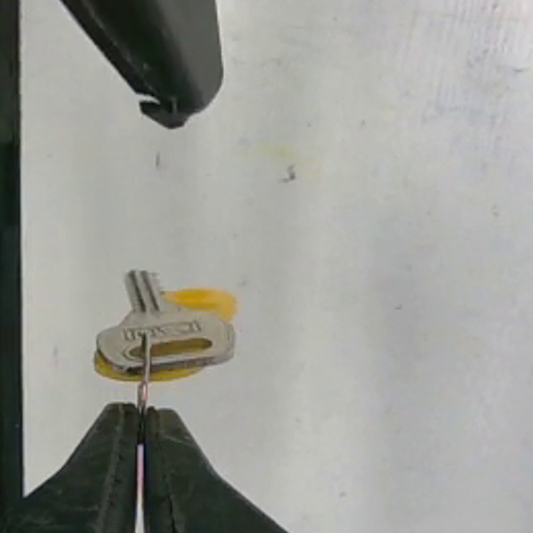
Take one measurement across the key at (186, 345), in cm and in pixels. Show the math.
Physical size ≈ 2.0 cm
Endpoints: (125, 317), (222, 362)
Size in pixels = √((222 − 125)² + (362 − 317)²) = 107 px
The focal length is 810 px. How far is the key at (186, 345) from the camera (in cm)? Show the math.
Distance from the camera = focal length × physical size / size in pixels = 810 × 2.0 / 107 = 15.1 cm
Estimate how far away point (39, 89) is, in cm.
31.0
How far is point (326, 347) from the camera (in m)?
0.320
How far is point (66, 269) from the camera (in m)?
0.336
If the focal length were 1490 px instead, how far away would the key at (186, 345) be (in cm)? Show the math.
Distance from the camera = focal length × physical size / size in pixels = 1490 × 2.0 / 107 = 27.9 cm
